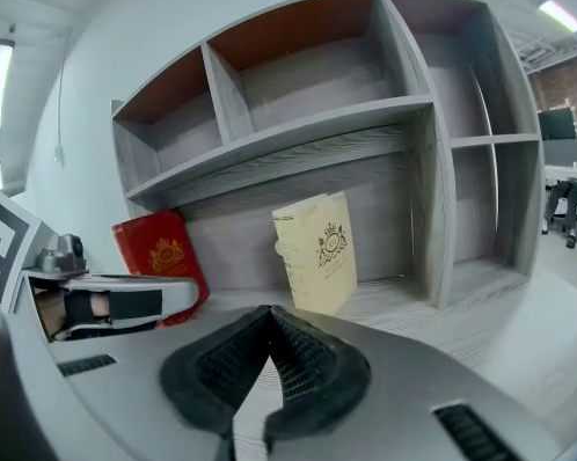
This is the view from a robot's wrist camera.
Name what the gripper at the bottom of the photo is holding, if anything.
Nothing
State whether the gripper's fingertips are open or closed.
Closed, or nearly so
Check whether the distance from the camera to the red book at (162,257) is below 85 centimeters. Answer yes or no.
Yes
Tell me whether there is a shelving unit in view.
Yes, there is.
